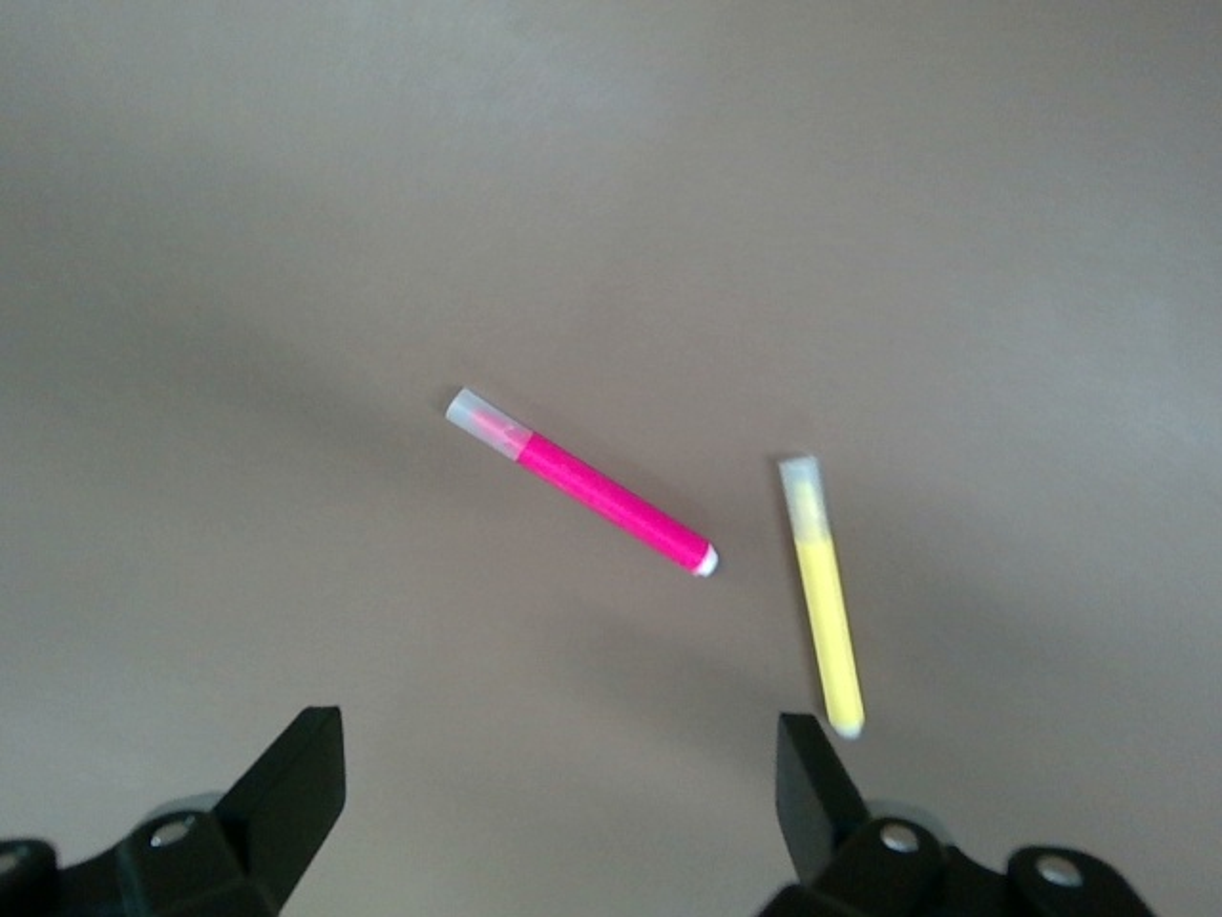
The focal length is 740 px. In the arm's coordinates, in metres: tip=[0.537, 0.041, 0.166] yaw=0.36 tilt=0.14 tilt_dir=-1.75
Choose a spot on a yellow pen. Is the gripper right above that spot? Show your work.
Yellow pen: pixel (823, 598)
Where the gripper would land: (612, 514)
Error right in the picture ≈ 0.092 m
Error up in the picture ≈ -0.038 m
Picture right, in the arm's axes = (cos(yaw), sin(yaw)) = (cos(0.36), sin(0.36)) = (0.936, 0.352)
Picture up, in the arm's axes = (-sin(yaw), cos(yaw)) = (-0.352, 0.936)
Move = error right × picture right + error up × picture up = 0.092 × (0.936, 0.352) + (-0.038) × (-0.352, 0.936) = (0.099, -0.003) m
Goal = tip + move = (0.537, 0.041) + (0.099, -0.003) = (0.636, 0.038) m
Distance to move = √(0.099² + (-0.003)²) = 0.099 m
Lined up (within 0.02 m)? 0.099 ≥ 0.02, so no
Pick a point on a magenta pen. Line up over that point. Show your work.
Magenta pen: pixel (583, 486)
Where the gripper would land: (612, 514)
Error right in the picture ≈ -0.013 m
Error up in the picture ≈ 0.013 m
Picture right, in the arm's axes = (cos(yaw), sin(yaw)) = (cos(0.36), sin(0.36)) = (0.936, 0.352)
Picture up, in the arm's axes = (-sin(yaw), cos(yaw)) = (-0.352, 0.936)
Move = error right × picture right + error up × picture up = -0.013 × (0.936, 0.352) + 0.013 × (-0.352, 0.936) = (-0.017, 0.008) m
Goal = tip + move = (0.537, 0.041) + (-0.017, 0.008) = (0.520, 0.049) m
Distance to move = √((-0.017)² + 0.008²) = 0.019 m
Lined up already (within 0.02 m)? 0.019 < 0.02, so yes
